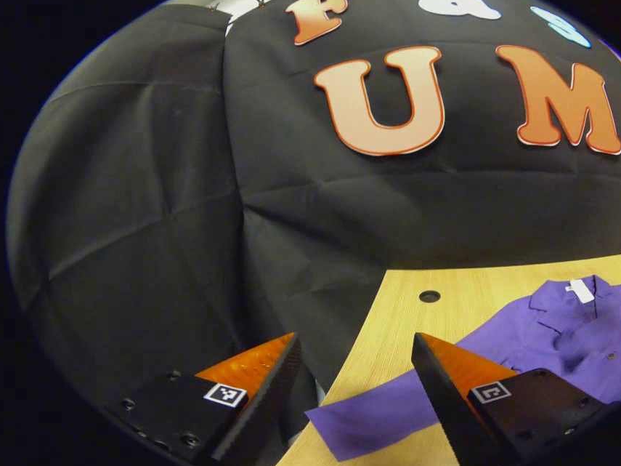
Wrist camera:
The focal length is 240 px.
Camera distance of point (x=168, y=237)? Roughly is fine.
Around 20 in
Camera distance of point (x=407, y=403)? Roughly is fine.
Around 10 in
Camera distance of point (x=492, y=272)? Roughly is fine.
Around 20 in
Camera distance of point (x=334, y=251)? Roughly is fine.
Around 30 in
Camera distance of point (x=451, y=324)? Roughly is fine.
Around 16 in
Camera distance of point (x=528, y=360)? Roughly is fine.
Around 8 in
